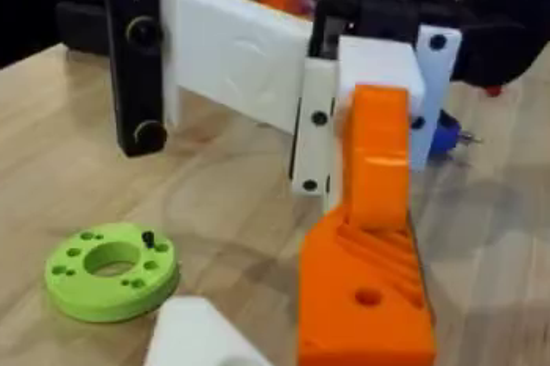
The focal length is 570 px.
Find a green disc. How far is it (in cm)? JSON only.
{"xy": [113, 266], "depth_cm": 42.1}
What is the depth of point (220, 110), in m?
0.64
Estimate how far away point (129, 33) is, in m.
0.30
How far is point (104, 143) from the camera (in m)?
0.57
